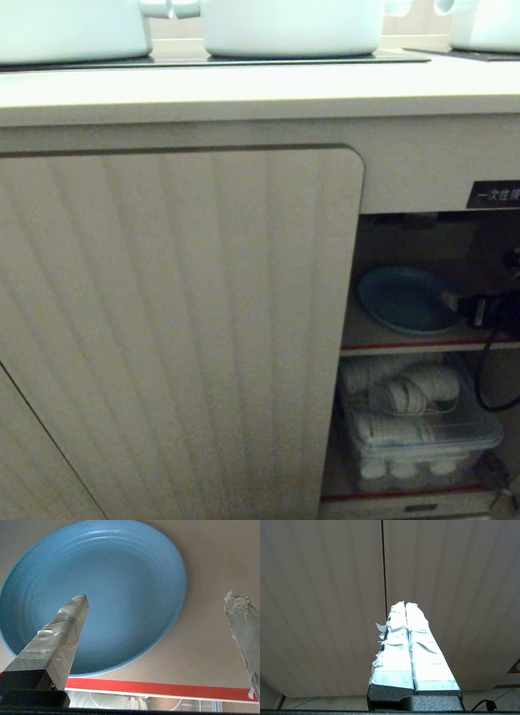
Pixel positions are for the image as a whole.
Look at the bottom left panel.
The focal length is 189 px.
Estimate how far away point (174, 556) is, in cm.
21.7
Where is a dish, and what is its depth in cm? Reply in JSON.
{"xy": [92, 594], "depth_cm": 22.7}
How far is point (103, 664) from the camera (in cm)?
17.0
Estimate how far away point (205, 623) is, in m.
0.19
